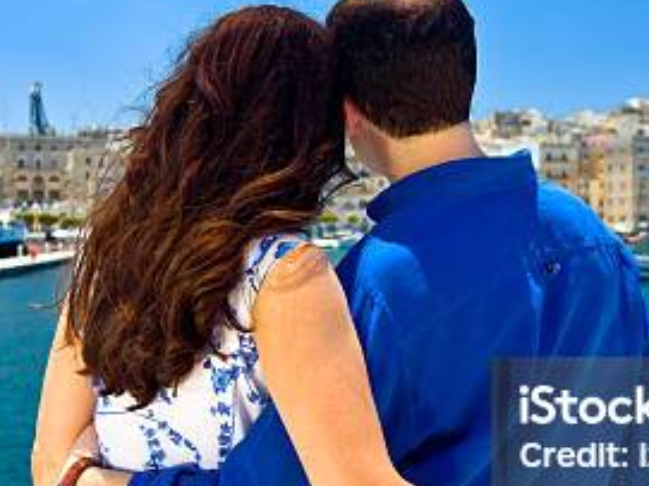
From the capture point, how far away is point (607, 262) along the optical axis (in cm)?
124

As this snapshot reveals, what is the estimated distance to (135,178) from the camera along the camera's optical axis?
120cm

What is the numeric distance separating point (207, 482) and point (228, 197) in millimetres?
349

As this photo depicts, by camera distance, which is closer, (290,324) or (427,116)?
(290,324)

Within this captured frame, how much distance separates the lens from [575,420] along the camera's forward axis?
1293 millimetres

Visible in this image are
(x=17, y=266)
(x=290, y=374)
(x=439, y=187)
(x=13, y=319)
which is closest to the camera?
(x=290, y=374)

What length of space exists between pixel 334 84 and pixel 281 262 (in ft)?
0.89

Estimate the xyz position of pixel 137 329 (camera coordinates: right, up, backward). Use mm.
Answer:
(-227, -105, -1133)

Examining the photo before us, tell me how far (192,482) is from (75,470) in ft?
0.66

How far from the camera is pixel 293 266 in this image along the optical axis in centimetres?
104

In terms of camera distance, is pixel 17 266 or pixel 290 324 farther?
pixel 17 266

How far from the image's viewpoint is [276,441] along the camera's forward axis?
109cm

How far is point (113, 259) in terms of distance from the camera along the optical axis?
119cm

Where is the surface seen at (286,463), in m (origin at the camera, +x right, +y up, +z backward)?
(-0.04, -0.26, -1.09)

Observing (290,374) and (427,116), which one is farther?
(427,116)

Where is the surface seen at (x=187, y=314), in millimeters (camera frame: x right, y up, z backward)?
(-161, -85, -1100)

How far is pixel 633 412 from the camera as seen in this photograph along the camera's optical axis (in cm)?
135

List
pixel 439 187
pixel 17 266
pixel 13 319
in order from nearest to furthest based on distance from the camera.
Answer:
pixel 439 187 < pixel 13 319 < pixel 17 266

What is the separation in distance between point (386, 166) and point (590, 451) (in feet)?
1.71

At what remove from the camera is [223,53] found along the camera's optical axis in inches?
44.8

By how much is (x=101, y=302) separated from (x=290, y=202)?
0.97 ft

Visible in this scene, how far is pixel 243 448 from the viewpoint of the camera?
1.10 meters

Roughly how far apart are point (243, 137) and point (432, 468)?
499 millimetres
